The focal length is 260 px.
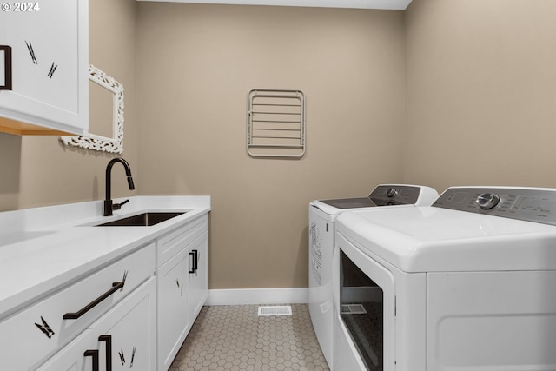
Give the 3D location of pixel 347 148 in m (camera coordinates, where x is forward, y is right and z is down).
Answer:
(2.30, 0.63, -0.34)

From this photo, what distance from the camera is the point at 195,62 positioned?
2217 millimetres

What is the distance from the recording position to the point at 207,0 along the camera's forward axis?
2164mm

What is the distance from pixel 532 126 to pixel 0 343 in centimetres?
195

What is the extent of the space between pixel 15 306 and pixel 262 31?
2381 millimetres

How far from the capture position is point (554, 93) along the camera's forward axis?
1101 millimetres

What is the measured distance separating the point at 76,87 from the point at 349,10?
222 cm

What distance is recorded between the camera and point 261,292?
88.7 inches

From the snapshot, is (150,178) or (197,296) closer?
(197,296)

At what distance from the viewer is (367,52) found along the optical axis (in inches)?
90.2

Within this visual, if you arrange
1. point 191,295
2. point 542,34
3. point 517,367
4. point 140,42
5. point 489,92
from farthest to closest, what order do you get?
point 140,42 > point 191,295 > point 489,92 > point 542,34 > point 517,367

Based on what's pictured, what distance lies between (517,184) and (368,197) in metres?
0.93

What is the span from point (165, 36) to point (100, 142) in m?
1.14

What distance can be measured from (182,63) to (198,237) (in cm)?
149

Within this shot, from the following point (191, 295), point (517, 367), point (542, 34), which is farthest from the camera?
point (191, 295)

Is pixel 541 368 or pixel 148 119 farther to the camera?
pixel 148 119

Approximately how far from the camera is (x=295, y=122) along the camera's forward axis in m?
2.26

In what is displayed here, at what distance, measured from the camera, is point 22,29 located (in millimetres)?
833

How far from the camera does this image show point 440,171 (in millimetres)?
1814

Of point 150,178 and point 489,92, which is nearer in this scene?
point 489,92

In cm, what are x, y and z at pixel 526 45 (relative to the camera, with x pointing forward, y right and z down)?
(121, 118, -66)

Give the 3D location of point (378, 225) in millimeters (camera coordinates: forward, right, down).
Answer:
(916, 359, 143)

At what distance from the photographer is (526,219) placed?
35.4 inches
